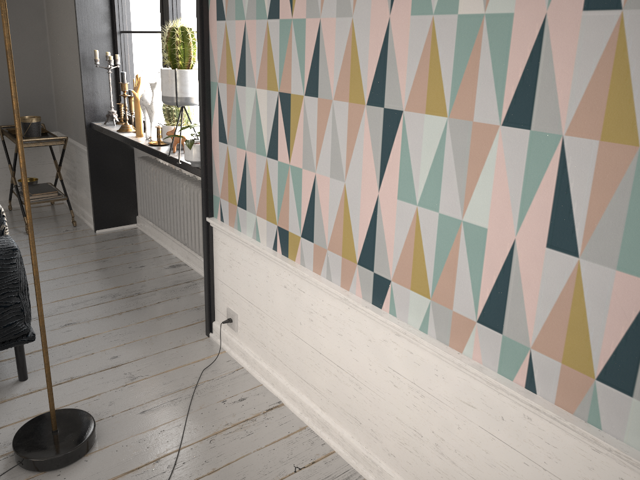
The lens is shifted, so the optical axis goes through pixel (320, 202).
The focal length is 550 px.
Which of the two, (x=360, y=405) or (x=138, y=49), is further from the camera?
(x=138, y=49)

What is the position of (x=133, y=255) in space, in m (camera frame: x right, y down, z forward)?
(-1.21, 0.35, 3.59)

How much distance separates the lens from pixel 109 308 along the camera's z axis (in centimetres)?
288

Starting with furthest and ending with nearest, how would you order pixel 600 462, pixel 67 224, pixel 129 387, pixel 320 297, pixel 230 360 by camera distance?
pixel 67 224
pixel 230 360
pixel 129 387
pixel 320 297
pixel 600 462

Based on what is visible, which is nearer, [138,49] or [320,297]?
[320,297]

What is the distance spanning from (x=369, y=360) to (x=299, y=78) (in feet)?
3.08

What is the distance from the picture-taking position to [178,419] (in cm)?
205

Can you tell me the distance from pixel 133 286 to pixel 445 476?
2154 millimetres

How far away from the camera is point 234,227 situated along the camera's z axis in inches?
92.1

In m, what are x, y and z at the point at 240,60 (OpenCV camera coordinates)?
(-0.30, -0.54, 2.10)

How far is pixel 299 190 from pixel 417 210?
546 mm

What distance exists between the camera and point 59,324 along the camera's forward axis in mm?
2704

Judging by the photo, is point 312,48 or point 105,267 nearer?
point 312,48

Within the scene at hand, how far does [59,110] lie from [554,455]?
4.34 m

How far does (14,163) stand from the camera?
3927 millimetres

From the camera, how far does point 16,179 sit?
14.7 feet

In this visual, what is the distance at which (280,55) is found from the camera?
1888 mm

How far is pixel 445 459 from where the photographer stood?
1.54 meters

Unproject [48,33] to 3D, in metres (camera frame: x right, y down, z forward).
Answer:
(-2.14, -1.33, 4.36)

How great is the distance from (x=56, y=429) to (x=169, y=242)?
6.14ft

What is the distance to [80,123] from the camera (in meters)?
4.01

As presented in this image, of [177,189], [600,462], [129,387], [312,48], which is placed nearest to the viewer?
[600,462]

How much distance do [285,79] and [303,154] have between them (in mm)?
263
